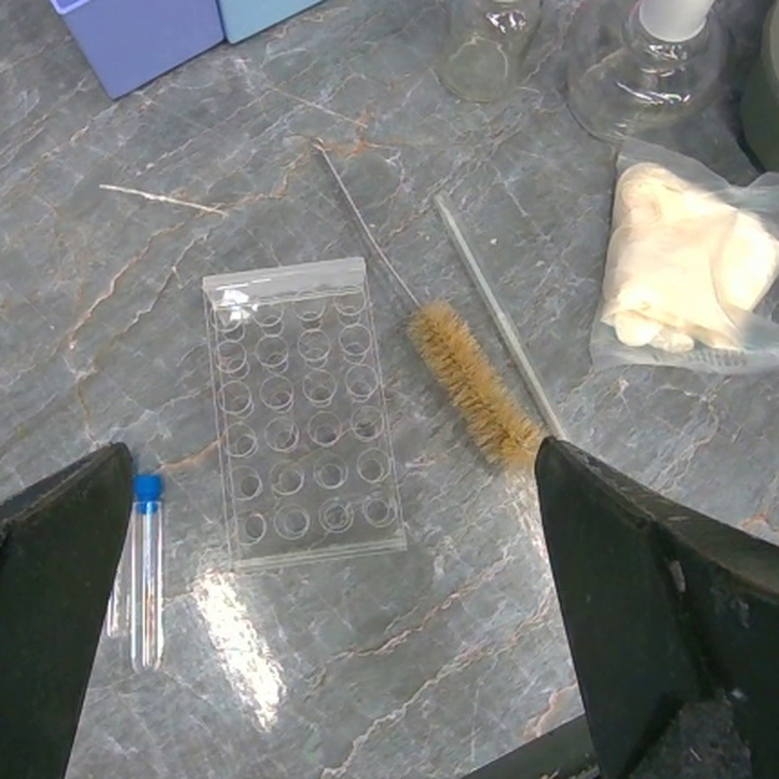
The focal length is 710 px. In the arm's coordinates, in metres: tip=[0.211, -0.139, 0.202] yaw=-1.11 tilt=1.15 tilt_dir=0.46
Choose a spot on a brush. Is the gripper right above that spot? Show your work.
Brush: at (502, 432)
Going straight down, the gripper lands at: (338, 520)
Offset right in the picture ≈ 0.075 m
Offset up in the picture ≈ 0.039 m
Picture right, in the arm's axes = (cos(yaw), sin(yaw)) = (cos(-1.11), sin(-1.11)) = (0.445, -0.896)
Picture up, in the arm's axes = (-sin(yaw), cos(yaw)) = (0.896, 0.445)
Move = offset right × picture right + offset up × picture up = 0.075 × (0.445, -0.896) + 0.039 × (0.896, 0.445) = (0.068, -0.050) m
New position = tip + move = (0.211, -0.139) + (0.068, -0.050) = (0.279, -0.189) m
Distance to move = √(0.068² + (-0.050)²) = 0.084 m
Lined up (within 0.02 m)? 0.084 ≥ 0.02, so no
